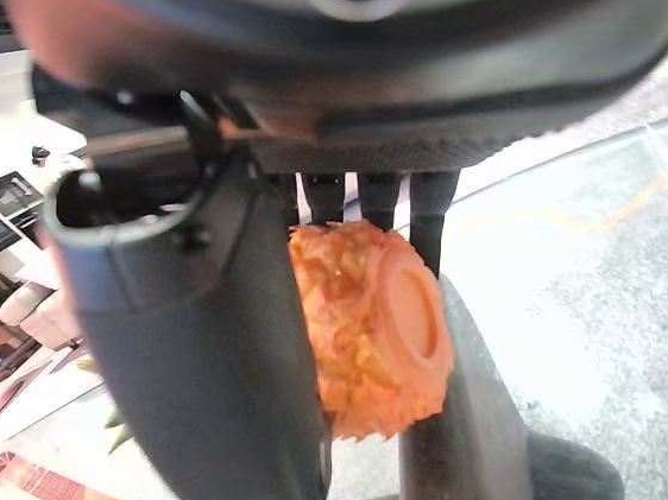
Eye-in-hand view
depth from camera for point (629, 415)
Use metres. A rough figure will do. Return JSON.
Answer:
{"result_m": 0.09}
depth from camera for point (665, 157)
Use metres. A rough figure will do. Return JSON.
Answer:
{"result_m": 0.15}
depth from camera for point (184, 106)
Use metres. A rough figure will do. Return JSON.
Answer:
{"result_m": 0.05}
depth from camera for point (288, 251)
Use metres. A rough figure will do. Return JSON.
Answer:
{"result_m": 0.06}
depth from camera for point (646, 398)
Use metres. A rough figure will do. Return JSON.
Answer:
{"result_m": 0.09}
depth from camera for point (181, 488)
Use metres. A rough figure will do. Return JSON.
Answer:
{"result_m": 0.06}
